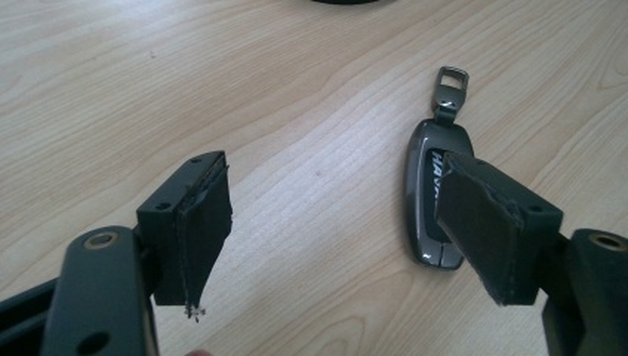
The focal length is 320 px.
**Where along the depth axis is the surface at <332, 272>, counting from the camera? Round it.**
0.17 m

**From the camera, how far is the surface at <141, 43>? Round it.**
0.22 m

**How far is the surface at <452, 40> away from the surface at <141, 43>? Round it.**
0.23 m

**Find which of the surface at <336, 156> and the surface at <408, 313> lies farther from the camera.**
the surface at <336, 156>

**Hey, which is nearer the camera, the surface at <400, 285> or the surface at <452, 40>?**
the surface at <400, 285>

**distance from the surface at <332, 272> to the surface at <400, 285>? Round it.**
0.04 m

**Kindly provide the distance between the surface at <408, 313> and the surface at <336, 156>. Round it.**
0.10 m

